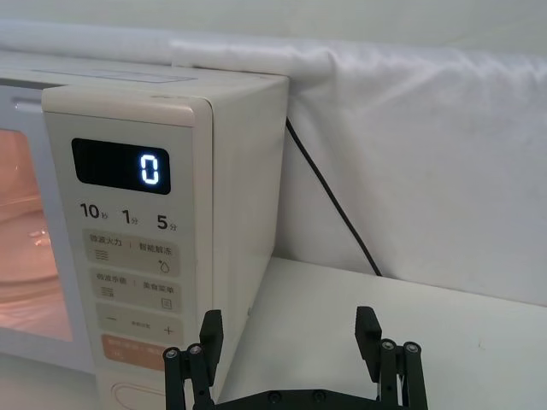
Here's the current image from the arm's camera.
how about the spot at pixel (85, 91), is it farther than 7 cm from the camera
yes

